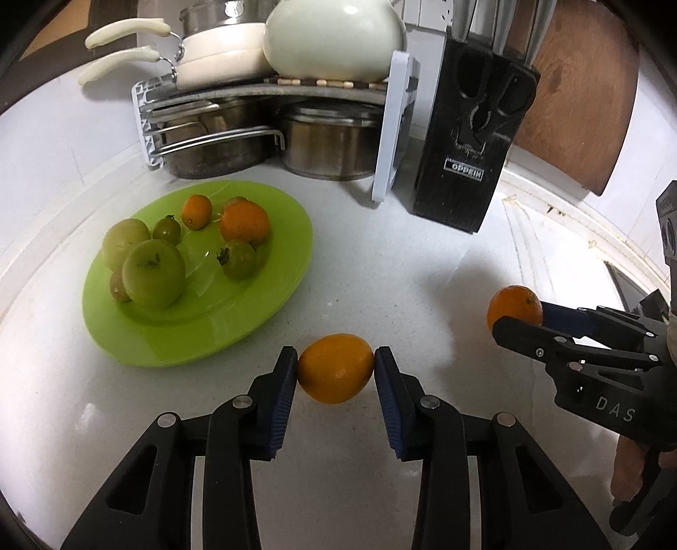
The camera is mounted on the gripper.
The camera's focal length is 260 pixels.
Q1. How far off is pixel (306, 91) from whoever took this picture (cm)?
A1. The camera sees pixel (306, 91) at a depth of 19.3 cm.

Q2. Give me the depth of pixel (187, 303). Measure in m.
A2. From the viewpoint of this photo, pixel (187, 303) is 0.170 m away.

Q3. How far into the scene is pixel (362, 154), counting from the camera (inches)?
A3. The distance from the camera to pixel (362, 154) is 11.6 in.

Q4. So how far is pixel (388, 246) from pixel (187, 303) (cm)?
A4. The real-world distance between pixel (388, 246) and pixel (187, 303) is approximately 17.8 cm.

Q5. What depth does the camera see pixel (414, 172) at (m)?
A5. In this image, the depth of pixel (414, 172) is roughly 0.358 m.

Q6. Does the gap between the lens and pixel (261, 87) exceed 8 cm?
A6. yep

